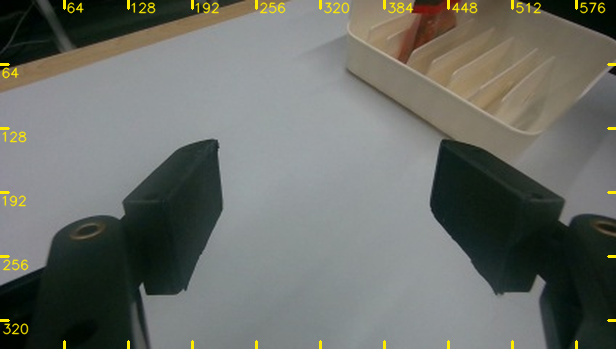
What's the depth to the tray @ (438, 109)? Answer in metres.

Judging by eye, the tray @ (438, 109) is 0.310 m from the camera.

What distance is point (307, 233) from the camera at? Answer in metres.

The range from the camera to point (307, 233) is 0.244 m.

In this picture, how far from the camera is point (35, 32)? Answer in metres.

In this image, the depth of point (35, 32) is roughly 1.481 m.

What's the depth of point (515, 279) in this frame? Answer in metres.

The depth of point (515, 279) is 0.080 m.

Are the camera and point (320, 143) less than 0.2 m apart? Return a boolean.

false

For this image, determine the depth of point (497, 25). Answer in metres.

Seen from the camera, point (497, 25) lies at a depth of 0.348 m.

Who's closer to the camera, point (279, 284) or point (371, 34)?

Between point (279, 284) and point (371, 34), the lens is nearest to point (279, 284).

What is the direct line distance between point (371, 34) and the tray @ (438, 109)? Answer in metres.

Point (371, 34) and the tray @ (438, 109) sit about 0.110 m from each other.

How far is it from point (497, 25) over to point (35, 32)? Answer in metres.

Taking depth into account, point (497, 25) and point (35, 32) are 1.946 m apart.

